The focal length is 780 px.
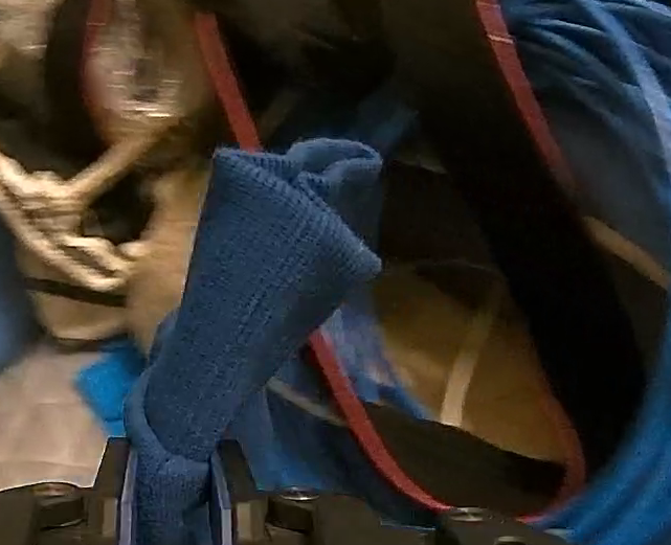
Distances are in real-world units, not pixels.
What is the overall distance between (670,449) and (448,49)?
0.168 meters

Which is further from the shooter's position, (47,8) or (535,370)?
(47,8)

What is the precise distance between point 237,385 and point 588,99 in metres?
0.211

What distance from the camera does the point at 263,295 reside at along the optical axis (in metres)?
0.116

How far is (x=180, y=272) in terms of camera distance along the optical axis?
0.373m

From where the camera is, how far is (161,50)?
413 mm

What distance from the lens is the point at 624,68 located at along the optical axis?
0.875 feet

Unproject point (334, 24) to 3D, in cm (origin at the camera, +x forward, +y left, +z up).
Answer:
(34.7, -0.2, 11.2)

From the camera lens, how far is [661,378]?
0.232 m

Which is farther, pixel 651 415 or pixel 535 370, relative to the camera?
pixel 535 370

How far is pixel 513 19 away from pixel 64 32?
24.8 centimetres

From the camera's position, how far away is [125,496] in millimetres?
104

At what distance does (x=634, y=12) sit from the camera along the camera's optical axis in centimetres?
26.9

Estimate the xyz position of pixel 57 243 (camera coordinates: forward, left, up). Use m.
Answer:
(0.419, 0.154, 0.017)

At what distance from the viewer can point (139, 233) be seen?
0.430m

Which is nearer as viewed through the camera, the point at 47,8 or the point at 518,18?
the point at 518,18

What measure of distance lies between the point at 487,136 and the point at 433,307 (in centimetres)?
11.1

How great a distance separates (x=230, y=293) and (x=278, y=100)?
0.843 feet

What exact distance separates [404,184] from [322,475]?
0.453 feet

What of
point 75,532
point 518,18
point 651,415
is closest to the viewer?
point 75,532

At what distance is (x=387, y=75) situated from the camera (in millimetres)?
340

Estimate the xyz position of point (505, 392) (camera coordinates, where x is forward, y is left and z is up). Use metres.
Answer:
(0.323, -0.072, -0.050)

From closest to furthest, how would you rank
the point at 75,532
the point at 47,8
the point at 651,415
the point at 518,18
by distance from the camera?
the point at 75,532 < the point at 651,415 < the point at 518,18 < the point at 47,8
